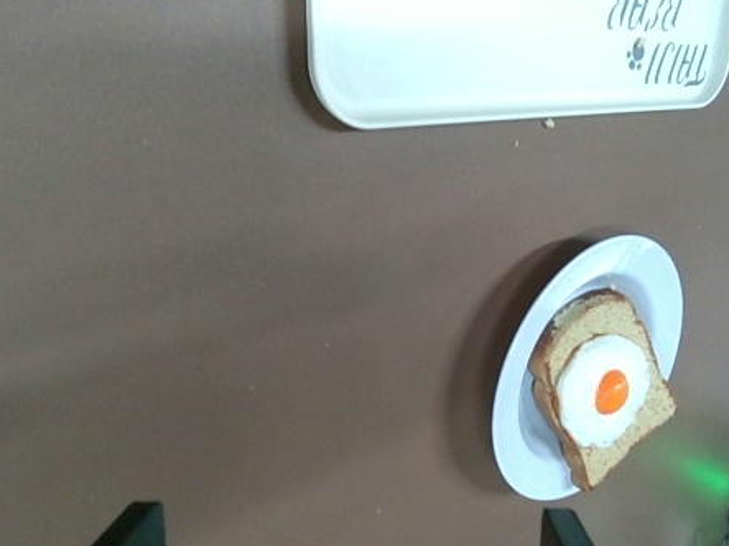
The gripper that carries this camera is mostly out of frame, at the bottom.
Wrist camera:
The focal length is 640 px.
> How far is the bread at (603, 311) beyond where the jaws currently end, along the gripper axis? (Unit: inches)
About 12.9 in, forward only.
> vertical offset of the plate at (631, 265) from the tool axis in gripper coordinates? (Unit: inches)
Move the gripper 2.4 in up.
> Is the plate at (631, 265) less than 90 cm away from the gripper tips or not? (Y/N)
Y
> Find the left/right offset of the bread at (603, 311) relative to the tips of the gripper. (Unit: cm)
Estimate: 17.0 cm right.
